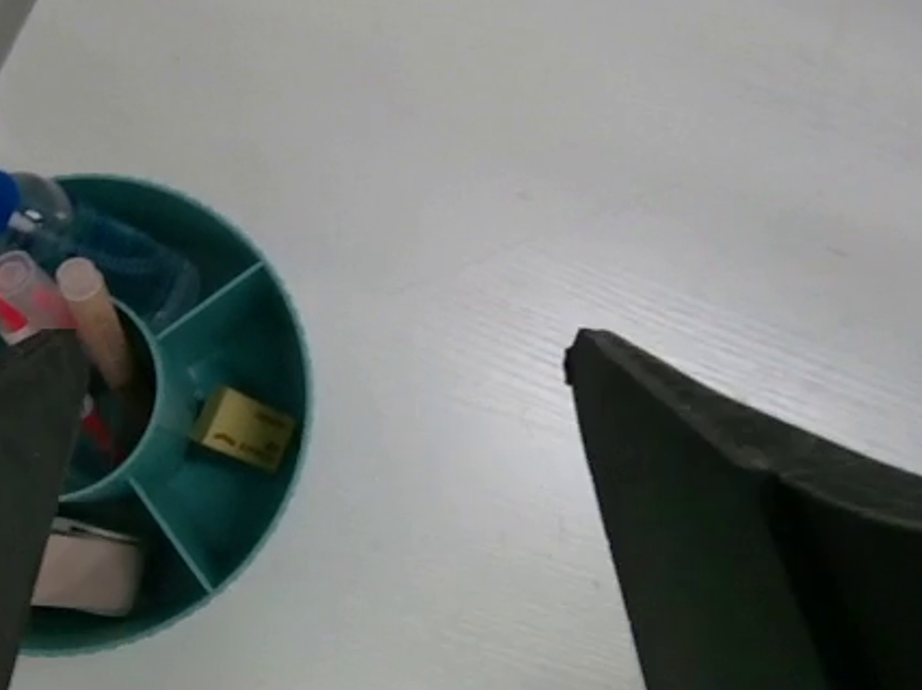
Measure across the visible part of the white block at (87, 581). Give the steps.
Real size: about 2.5 cm
Edges: (80, 610), (102, 531)
Size in the image = sqrt((102 - 80)^2 + (610 - 531)^2) = 82 px
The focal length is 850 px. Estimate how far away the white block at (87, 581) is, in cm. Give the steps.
Depth = focal length * real size / size in the image = 850 * 2.5 / 82 = 25.9 cm
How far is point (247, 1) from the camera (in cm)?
41.1
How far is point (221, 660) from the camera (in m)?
0.331
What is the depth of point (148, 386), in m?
0.274
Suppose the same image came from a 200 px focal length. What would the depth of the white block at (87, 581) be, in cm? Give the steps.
Depth = focal length * real size / size in the image = 200 * 2.5 / 82 = 6.1 cm
